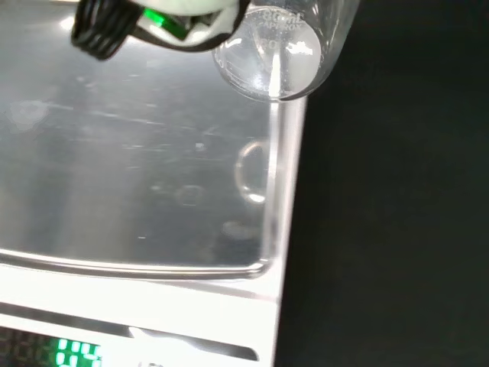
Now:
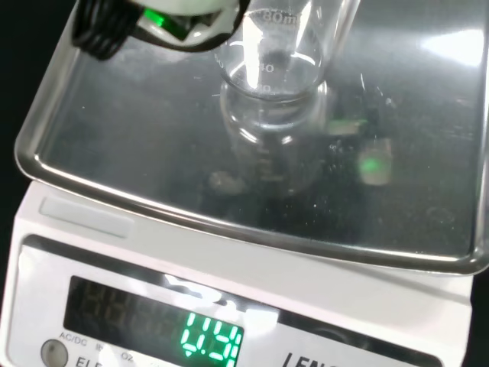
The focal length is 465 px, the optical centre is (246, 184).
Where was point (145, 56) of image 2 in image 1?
[1, 128]
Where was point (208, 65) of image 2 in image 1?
[54, 130]
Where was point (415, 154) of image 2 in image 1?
[221, 187]
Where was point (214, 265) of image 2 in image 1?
[68, 296]
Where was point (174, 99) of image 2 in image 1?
[26, 161]
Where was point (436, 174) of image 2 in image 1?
[237, 201]
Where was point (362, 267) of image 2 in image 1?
[189, 282]
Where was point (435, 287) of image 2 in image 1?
[246, 291]
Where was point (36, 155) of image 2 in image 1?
out of view
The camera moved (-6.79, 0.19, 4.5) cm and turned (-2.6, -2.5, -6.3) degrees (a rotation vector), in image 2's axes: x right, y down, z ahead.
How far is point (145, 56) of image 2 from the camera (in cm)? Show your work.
Same point in image 1: (1, 128)
Lens distortion: small
Corrected for the turn = (1, 128) rotated by (2.6, 2.5, 6.3) degrees = (33, 83)
Shift in x = 33 - 145 = -112 px
Pixels from centre = 33 - 246 = -213 px
Depth = (focal length * move right - pixels from centre * move ahead) / shift = (465 * (-6.79) - (-213) * 4.5) / (-112) = (-3157.35 - (-958.5)) / (-112) = -2198.85 / (-112) = 19.6 cm
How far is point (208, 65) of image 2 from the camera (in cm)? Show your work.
Same point in image 1: (54, 130)
Lens distortion: small
Corrected for the turn = (54, 130) rotated by (2.6, 2.5, 6.3) degrees = (84, 90)
Shift in x = 84 - 208 = -124 px
Pixels from centre = 84 - 246 = -162 px
Depth = (focal length * move right - pixels from centre * move ahead) / shift = (465 * (-6.79) - (-162) * 4.5) / (-124) = (-3157.35 - (-729)) / (-124) = -2428.35 / (-124) = 19.6 cm
